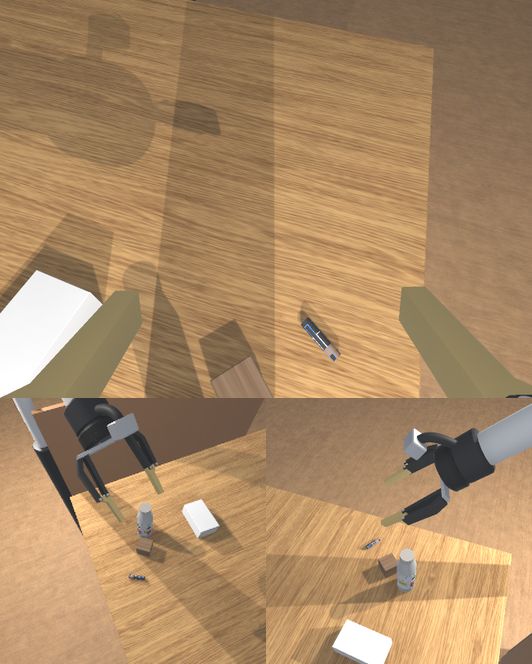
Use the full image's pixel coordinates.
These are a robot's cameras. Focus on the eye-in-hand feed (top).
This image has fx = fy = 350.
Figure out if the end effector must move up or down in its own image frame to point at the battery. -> down
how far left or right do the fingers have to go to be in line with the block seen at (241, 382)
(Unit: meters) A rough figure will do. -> left: 0.02
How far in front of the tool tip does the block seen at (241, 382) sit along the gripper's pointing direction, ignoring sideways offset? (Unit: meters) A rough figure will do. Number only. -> 0.12
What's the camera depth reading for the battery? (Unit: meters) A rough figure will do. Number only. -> 0.33
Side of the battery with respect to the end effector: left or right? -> right
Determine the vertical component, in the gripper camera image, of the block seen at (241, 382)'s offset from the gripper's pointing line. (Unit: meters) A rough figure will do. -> down: 0.15
